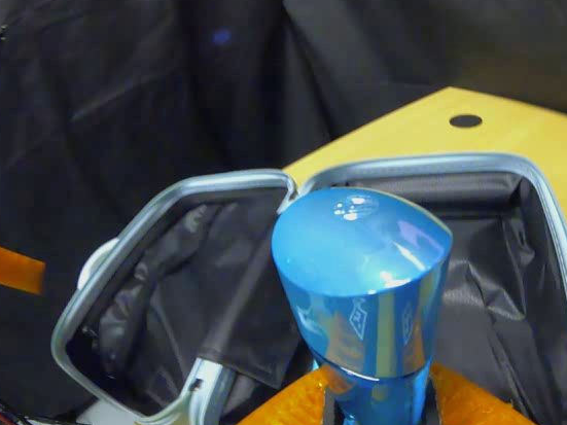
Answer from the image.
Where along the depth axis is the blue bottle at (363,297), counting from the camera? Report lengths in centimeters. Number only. 5.6
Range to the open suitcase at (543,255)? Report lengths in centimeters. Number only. 18.0
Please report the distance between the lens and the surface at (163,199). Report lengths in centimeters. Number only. 44.7
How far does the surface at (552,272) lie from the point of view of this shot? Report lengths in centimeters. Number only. 16.1
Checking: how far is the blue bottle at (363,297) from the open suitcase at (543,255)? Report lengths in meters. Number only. 0.211
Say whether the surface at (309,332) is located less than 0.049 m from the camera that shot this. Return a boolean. false
